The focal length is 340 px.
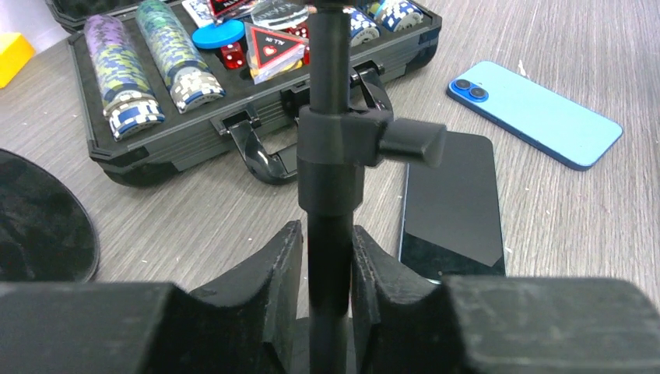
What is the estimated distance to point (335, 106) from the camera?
0.314 feet

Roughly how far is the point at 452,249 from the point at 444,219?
25mm

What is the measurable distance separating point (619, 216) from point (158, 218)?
1.174ft

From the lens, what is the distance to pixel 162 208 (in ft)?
0.903

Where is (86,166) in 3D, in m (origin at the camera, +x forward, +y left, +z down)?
(0.307, 0.224, -0.020)

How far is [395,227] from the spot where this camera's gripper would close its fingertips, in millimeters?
119

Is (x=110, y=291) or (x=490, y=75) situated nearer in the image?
(x=110, y=291)

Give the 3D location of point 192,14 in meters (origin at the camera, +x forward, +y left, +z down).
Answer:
(0.346, 0.143, -0.180)

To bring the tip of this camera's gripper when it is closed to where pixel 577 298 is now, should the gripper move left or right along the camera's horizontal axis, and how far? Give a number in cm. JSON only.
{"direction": "right", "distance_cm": 2.8}

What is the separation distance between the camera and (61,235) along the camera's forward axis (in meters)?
0.231

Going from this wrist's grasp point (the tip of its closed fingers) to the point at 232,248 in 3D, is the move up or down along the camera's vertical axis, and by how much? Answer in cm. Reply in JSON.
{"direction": "down", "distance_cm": 2.7}

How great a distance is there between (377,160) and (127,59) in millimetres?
294

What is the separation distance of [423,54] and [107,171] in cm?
30.4

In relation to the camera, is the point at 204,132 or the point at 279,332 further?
the point at 204,132

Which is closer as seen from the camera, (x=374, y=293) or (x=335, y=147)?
(x=374, y=293)

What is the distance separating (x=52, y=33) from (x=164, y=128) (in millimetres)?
339

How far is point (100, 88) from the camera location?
0.274 metres

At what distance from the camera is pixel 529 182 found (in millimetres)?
273

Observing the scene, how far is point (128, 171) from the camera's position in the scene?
258mm

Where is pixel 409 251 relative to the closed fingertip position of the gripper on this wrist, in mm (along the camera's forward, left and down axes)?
(87, -59, 26)

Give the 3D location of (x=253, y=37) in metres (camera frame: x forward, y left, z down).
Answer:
(0.312, 0.071, -0.140)

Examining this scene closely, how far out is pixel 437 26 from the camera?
1.066 ft

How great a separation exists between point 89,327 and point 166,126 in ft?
0.840

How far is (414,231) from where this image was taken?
24.6cm

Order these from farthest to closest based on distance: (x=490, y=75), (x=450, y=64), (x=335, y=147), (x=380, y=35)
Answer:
(x=450, y=64) > (x=490, y=75) > (x=380, y=35) > (x=335, y=147)

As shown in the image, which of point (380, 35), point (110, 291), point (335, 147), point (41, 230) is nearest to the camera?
point (110, 291)

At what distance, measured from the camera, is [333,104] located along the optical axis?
9.5 cm
